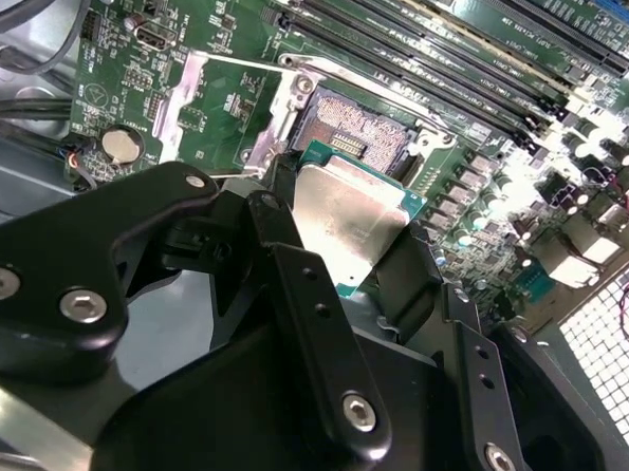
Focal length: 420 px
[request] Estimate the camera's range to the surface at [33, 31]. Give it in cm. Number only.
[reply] 21.3
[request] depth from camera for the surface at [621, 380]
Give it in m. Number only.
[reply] 0.211
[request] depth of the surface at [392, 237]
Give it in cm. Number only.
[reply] 15.2
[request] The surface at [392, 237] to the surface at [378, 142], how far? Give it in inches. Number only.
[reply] 3.5
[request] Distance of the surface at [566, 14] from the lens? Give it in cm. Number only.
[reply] 18.9
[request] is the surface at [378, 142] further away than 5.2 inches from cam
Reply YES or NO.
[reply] YES
